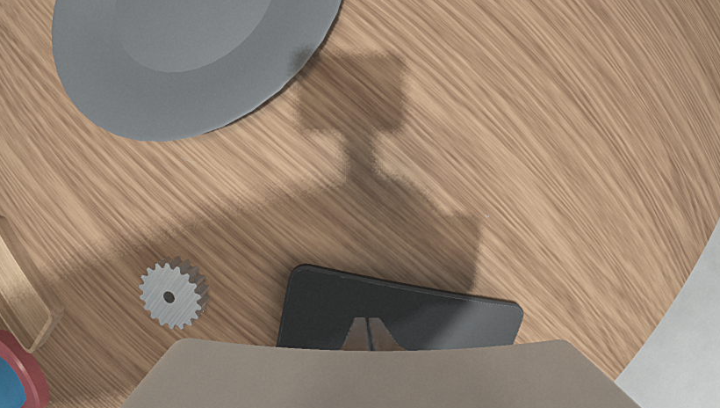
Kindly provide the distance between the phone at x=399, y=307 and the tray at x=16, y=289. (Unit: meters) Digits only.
0.31

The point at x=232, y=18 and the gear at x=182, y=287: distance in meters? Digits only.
0.16

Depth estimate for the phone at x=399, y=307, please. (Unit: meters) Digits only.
0.21

